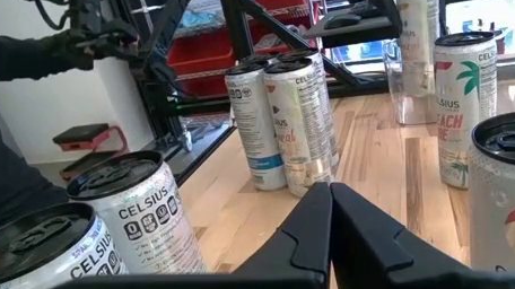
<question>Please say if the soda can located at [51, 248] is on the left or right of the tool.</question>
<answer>left</answer>
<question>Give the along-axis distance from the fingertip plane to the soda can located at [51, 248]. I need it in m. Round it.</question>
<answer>approximately 0.04 m</answer>
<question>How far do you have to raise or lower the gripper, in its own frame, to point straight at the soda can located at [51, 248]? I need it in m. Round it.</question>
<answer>0.05 m down</answer>
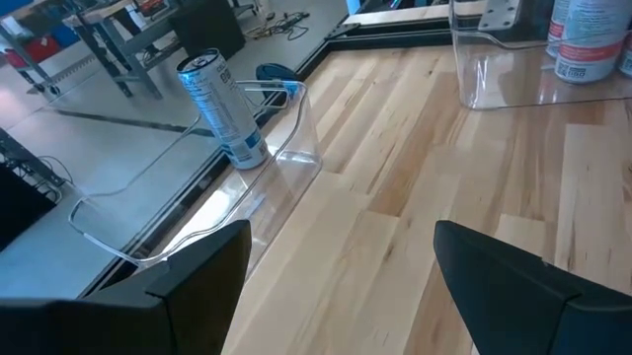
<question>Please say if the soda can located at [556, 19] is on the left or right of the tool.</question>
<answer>right</answer>
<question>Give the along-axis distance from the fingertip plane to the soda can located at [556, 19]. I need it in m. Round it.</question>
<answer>approximately 0.33 m</answer>
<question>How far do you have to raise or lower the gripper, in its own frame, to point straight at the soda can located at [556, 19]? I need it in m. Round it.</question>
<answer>0.11 m up</answer>
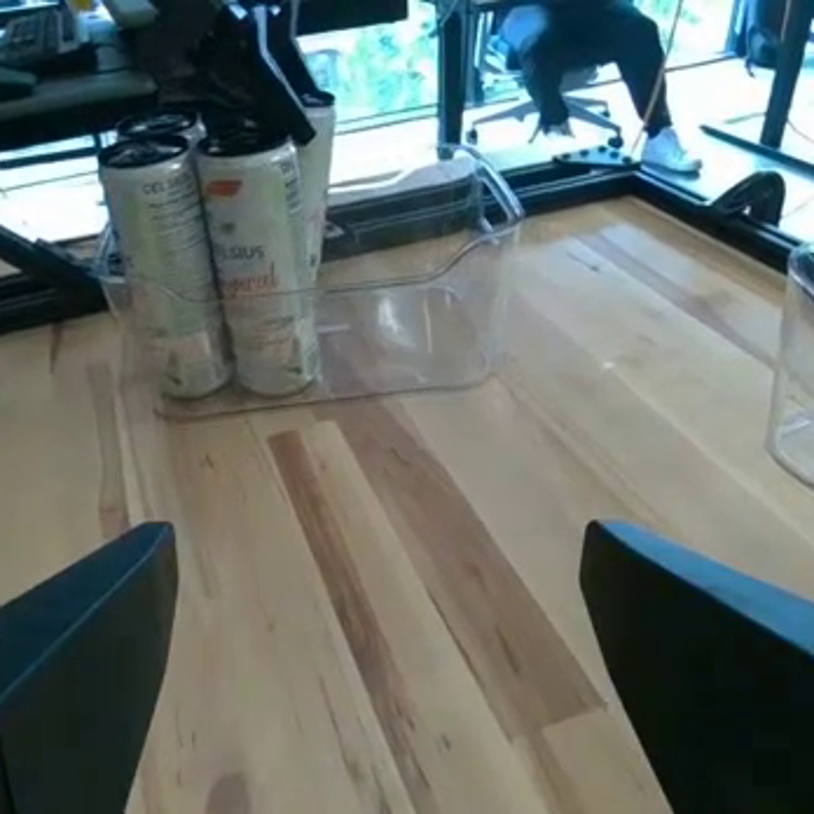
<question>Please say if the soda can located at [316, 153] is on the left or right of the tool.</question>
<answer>left</answer>
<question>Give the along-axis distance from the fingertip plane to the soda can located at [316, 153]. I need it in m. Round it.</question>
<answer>approximately 0.39 m</answer>
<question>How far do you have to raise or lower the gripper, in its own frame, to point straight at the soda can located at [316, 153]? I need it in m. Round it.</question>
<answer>0.05 m up</answer>
